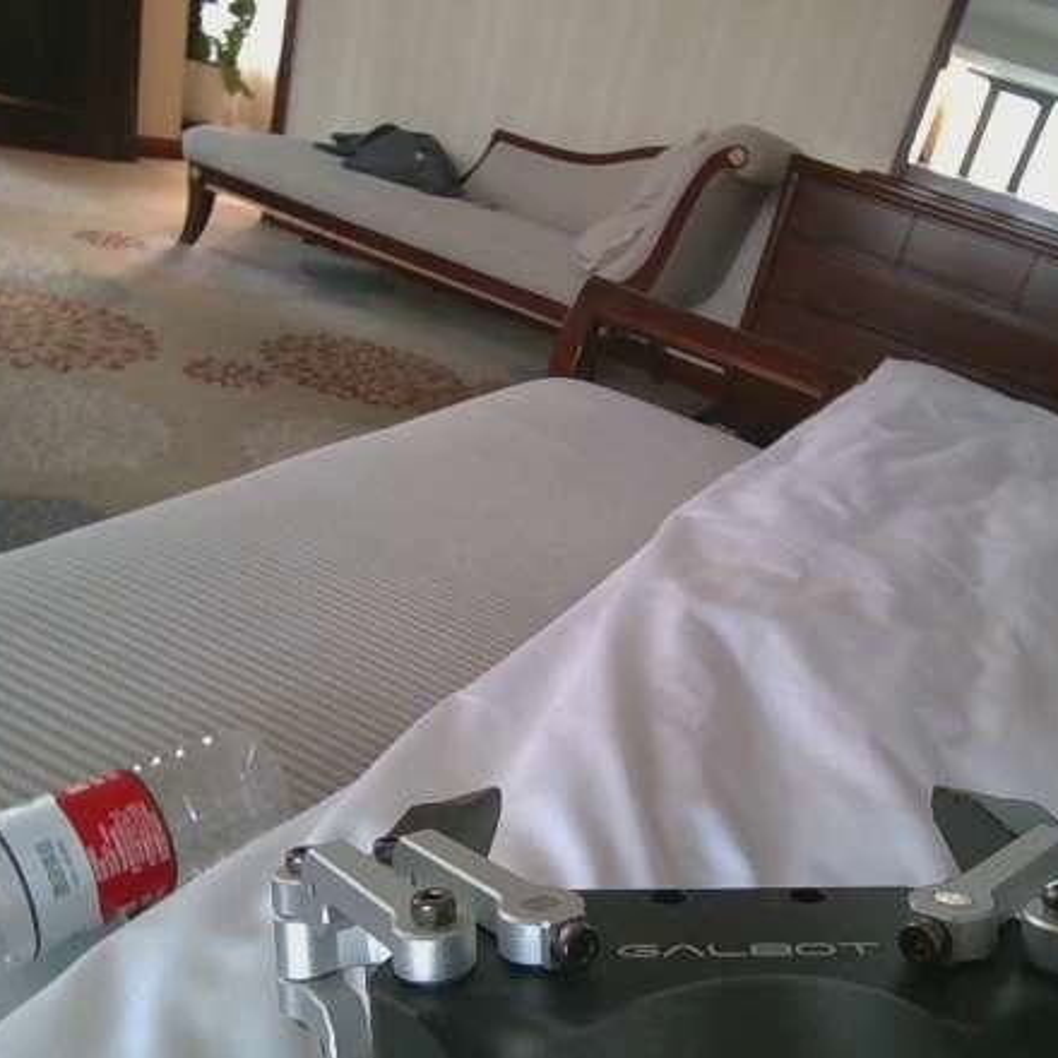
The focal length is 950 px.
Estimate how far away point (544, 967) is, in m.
0.124
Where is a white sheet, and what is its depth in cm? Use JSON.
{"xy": [955, 587], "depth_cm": 64.9}
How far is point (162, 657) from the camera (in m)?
0.608
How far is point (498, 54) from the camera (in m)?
3.369
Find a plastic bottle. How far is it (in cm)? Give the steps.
Location: (46, 871)
Edge pixels: (49, 798), (102, 924)
Apparent size = sqrt((102 - 49)**2 + (924 - 798)**2) = 137 px
Real size ~ 5.7 cm
Distance from the camera = focal length * real size / apparent size = 950 * 5.7 / 137 = 39.5 cm
